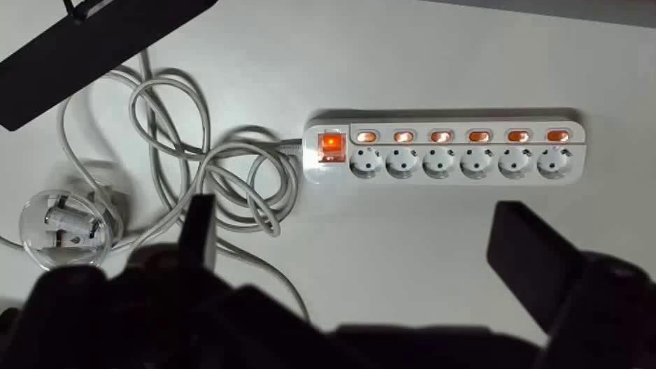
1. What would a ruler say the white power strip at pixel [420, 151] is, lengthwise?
roughly 315 mm
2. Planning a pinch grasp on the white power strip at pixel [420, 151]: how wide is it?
roughly 79 mm
